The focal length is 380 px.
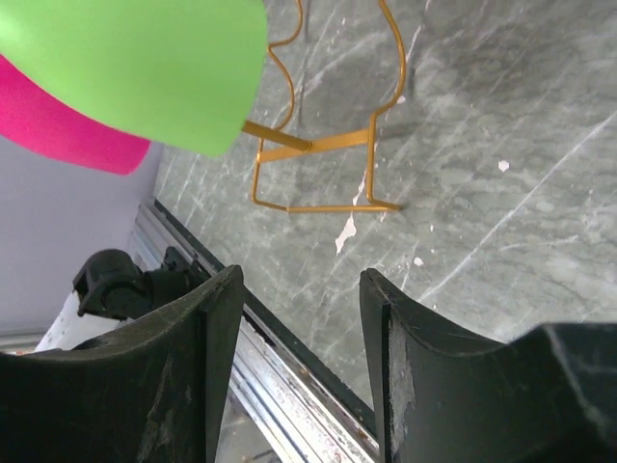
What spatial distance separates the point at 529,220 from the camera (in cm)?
24.6

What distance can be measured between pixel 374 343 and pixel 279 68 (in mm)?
437

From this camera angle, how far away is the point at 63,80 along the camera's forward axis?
14.9cm

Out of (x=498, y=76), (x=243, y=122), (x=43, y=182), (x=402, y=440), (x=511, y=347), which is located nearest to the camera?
(x=511, y=347)

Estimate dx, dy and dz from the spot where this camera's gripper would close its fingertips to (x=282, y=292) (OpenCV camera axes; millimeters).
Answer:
(-33, 54, 271)

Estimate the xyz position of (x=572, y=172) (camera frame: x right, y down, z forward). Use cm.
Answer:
(15.8, -3.5, 23.1)

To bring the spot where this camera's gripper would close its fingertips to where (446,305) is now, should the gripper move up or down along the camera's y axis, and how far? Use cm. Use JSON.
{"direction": "down", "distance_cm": 4.0}

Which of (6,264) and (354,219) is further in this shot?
(6,264)

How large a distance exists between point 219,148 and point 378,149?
19.0cm

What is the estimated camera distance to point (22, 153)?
616 millimetres

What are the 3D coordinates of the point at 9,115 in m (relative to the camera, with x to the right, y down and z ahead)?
(-0.179, -0.066, 0.219)

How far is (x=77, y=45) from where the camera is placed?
0.462 ft

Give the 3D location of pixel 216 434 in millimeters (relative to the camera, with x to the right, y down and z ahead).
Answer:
(-28, 57, 104)

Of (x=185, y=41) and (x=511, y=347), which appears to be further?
(x=185, y=41)

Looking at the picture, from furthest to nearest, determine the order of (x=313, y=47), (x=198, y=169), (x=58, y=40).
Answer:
1. (x=198, y=169)
2. (x=313, y=47)
3. (x=58, y=40)

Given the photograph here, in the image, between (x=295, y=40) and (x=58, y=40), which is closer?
(x=58, y=40)

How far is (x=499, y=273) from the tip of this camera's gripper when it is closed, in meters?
0.167

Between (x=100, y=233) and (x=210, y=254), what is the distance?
33.8 centimetres

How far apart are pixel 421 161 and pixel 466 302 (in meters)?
0.116

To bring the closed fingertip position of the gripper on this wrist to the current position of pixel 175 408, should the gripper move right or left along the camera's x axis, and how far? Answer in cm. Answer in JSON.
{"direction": "left", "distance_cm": 2.5}

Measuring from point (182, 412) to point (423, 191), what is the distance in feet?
0.864

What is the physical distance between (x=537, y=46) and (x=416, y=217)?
0.469 ft

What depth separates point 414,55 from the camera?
32.5 centimetres

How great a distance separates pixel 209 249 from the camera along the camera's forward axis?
1.812ft

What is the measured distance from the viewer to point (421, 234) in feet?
0.992

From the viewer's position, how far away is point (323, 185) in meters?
0.390

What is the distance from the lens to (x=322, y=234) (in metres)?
0.385
